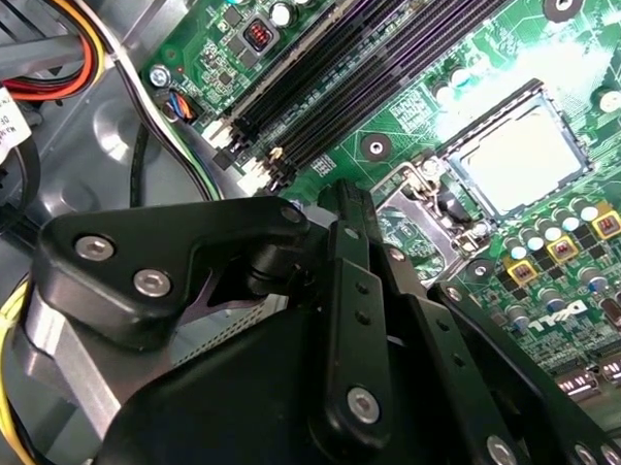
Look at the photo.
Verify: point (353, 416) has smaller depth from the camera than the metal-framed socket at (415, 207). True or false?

True.

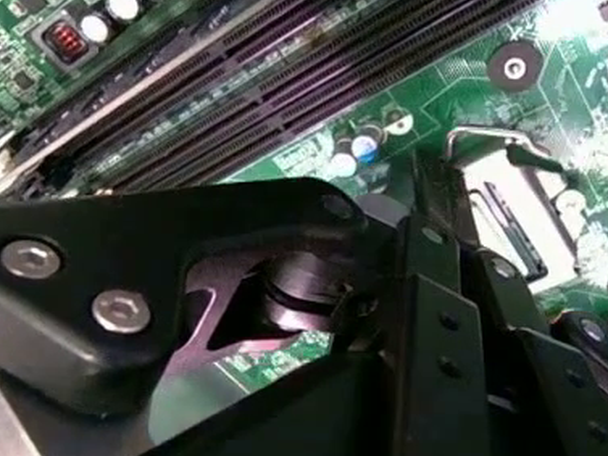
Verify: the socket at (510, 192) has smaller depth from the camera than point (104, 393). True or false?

False.

